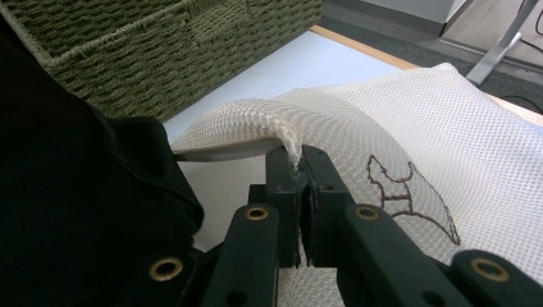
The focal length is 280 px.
Q1. Report the point-to-point distance between the point at <535, 175> and the point at <185, 100>.
a: 38.2 cm
b: 14.1 cm
c: 23.2 cm
d: 8.6 cm
A1. a

Q2. From where this photo was taken, how far away is the point at <96, 96>?
a: 54.5 cm
b: 14.3 cm
c: 27.9 cm
A2. c

Q3. which is deeper the point at <263, 60> or the point at <535, 175>
a: the point at <535, 175>
b: the point at <263, 60>
A3. b

Q4. Relative to the camera, is the point at <226, 27> nearer than the point at <322, 259>?
a: Yes
b: No
A4. b

Q5. What's the range from the camera to the point at <429, 227>?
a: 16.3 cm
b: 23.7 cm
c: 34.5 cm
A5. a

